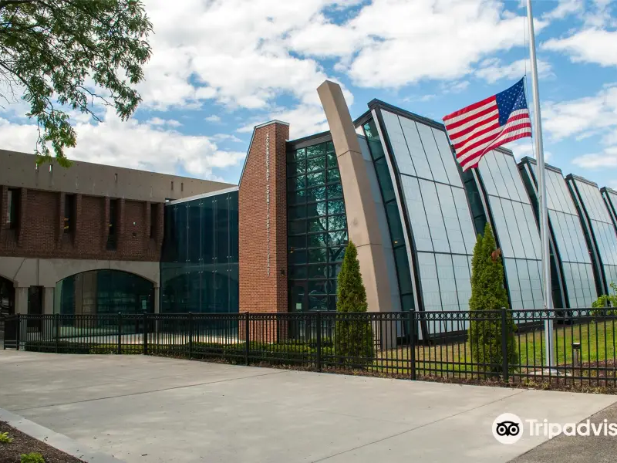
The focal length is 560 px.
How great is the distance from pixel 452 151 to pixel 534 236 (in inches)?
245

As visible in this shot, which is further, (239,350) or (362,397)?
(239,350)

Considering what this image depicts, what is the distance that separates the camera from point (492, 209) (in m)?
22.3

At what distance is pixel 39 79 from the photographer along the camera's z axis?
39.0 ft

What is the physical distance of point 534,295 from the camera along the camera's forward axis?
22.9 metres

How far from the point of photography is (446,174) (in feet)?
68.6

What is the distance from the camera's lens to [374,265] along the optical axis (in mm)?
17232

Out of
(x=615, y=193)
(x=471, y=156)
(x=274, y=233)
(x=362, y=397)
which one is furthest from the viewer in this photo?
(x=615, y=193)

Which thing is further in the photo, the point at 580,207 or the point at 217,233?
the point at 580,207

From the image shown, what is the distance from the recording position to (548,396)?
8482mm

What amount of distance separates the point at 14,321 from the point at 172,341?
27.8 ft

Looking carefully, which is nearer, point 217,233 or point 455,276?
point 455,276

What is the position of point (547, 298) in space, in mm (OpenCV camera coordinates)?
(4712, 1313, 10932)

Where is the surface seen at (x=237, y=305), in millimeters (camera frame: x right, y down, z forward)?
(-3023, 3124, 23808)

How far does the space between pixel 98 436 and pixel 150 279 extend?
78.8ft

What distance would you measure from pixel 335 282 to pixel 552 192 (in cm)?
1520

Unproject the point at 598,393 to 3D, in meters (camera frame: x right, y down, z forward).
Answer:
(4.49, 2.50, 8.58)

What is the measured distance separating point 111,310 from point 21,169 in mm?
8391

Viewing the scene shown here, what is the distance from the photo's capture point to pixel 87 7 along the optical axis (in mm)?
10411

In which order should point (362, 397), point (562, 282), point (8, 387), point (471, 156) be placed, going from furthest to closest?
1. point (562, 282)
2. point (471, 156)
3. point (8, 387)
4. point (362, 397)

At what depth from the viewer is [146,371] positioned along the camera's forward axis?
505 inches

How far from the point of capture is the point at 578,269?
27.9 m

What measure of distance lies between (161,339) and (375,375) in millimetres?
7389
